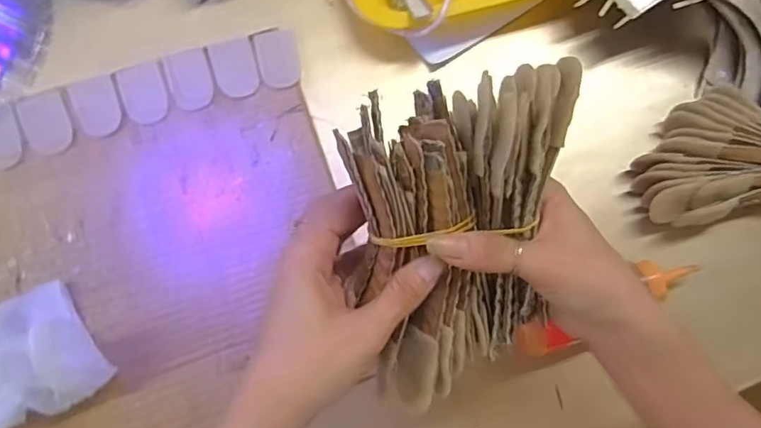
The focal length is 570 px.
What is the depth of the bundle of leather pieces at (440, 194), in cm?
31.4
